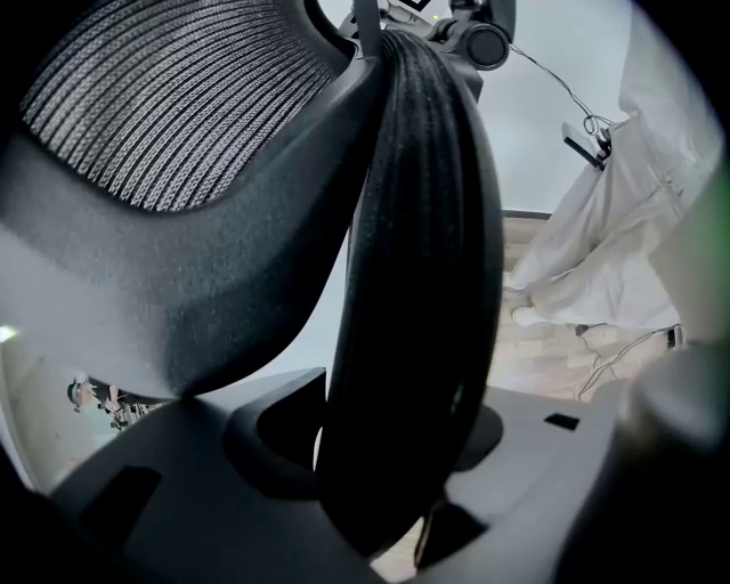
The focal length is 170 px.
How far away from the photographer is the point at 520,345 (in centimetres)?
74.3

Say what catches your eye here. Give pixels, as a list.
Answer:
- fine woven mesh (171,103)

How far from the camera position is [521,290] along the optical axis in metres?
0.765

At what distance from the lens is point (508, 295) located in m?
0.818
